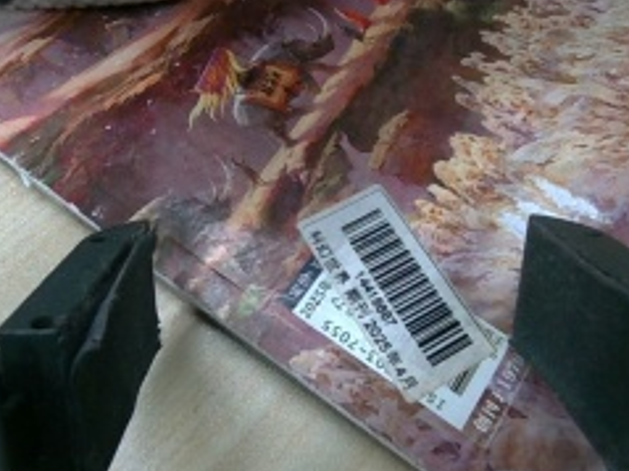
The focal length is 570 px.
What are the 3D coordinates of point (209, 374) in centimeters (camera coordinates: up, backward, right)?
(-2.6, -10.9, -2.0)

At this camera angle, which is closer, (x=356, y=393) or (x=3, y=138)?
(x=356, y=393)

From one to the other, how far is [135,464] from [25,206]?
2.41 inches

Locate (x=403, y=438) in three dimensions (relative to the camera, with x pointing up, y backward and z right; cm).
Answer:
(-3.6, -10.4, 1.6)

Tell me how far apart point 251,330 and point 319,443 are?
0.024 m

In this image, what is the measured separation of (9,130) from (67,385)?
0.289ft

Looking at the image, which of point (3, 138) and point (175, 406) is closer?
point (175, 406)

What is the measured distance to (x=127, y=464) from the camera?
10.2cm

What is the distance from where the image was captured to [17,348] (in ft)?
0.207

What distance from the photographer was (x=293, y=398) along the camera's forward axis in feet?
0.351

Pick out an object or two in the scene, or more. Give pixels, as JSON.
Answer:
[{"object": "barcode sticker", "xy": [393, 288]}]

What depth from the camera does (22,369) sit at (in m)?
0.064

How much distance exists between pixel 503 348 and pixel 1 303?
0.098 meters

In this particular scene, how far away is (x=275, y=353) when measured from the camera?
0.110m

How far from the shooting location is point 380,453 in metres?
0.104

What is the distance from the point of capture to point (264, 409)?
4.17 inches

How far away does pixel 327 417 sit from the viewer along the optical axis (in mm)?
106
